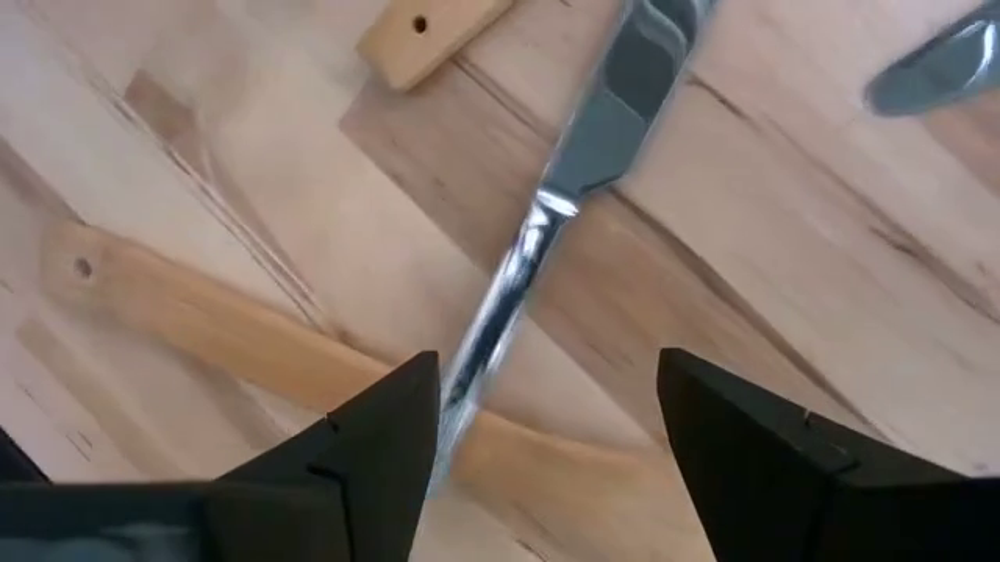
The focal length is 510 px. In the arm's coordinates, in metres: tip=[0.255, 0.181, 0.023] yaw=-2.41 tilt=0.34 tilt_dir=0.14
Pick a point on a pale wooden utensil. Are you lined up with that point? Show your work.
Pale wooden utensil: pixel (235, 344)
Where the gripper would land: (578, 329)
Error right in the picture ~ -0.112 m
Error up in the picture ~ -0.012 m
Picture right, in the arm's axes = (cos(yaw), sin(yaw)) = (cos(-2.41), sin(-2.41)) = (-0.744, -0.668)
Picture up, in the arm's axes = (-sin(yaw), cos(yaw)) = (0.668, -0.744)
Move = error right * picture right + error up * picture up = -0.112 * (-0.744, -0.668) + (-0.012) * (0.668, -0.744) = (0.075, 0.084) m
Goal = tip + move = (0.255, 0.181) + (0.075, 0.084) = (0.330, 0.265) m
Distance to move = sqrt(0.075**2 + 0.084**2) = 0.113 m
Lined up (within 0.02 m)? 0.113 >= 0.02, so no
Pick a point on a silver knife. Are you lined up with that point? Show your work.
Silver knife: pixel (538, 248)
Where the gripper would land: (578, 329)
Error right in the picture ~ -0.011 m
Error up in the picture ~ 0.022 m
Picture right, in the arm's axes = (cos(yaw), sin(yaw)) = (cos(-2.41), sin(-2.41)) = (-0.744, -0.668)
Picture up, in the arm's axes = (-sin(yaw), cos(yaw)) = (0.668, -0.744)
Move = error right * picture right + error up * picture up = -0.011 * (-0.744, -0.668) + 0.022 * (0.668, -0.744) = (0.023, -0.009) m
Goal = tip + move = (0.255, 0.181) + (0.023, -0.009) = (0.278, 0.172) m
Distance to move = sqrt(0.023**2 + (-0.009)**2) = 0.025 m
Lined up (within 0.02 m)? 0.025 >= 0.02, so no
